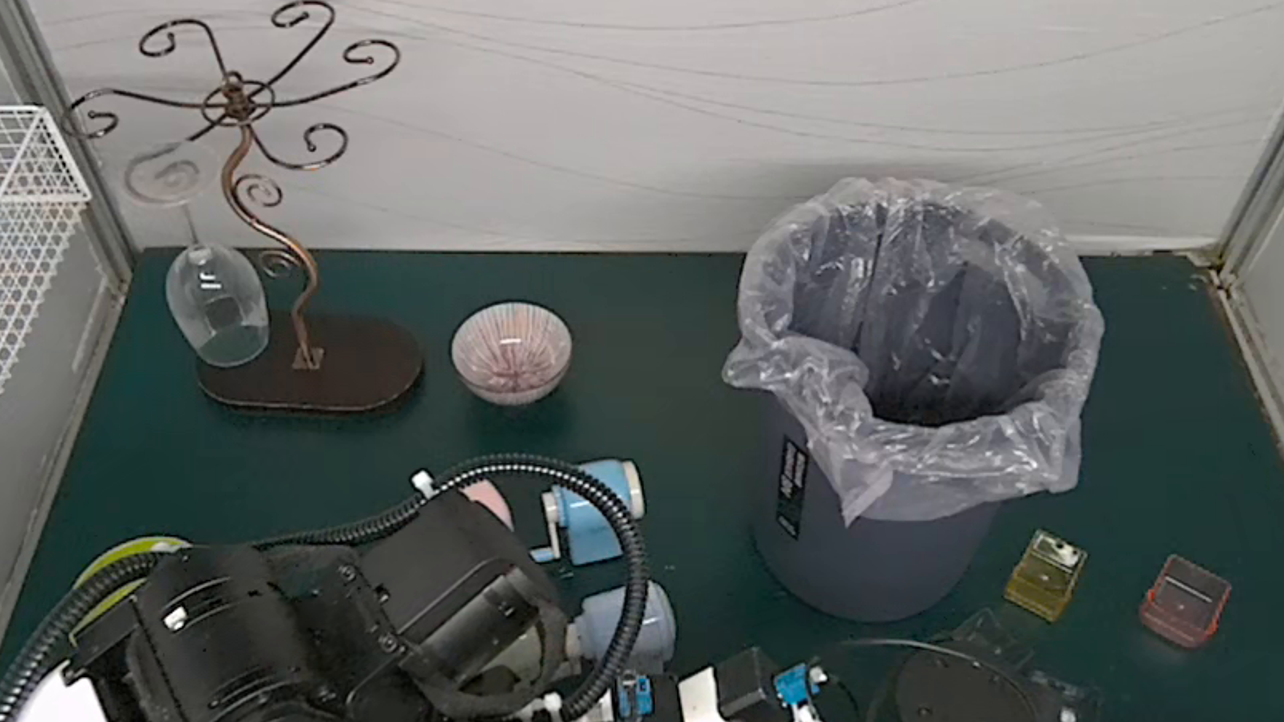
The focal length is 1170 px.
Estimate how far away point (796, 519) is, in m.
0.90
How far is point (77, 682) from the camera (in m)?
0.41
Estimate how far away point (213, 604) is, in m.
0.41
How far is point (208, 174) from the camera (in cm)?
82.9
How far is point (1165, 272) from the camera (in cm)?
124.1
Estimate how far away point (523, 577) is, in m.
0.47
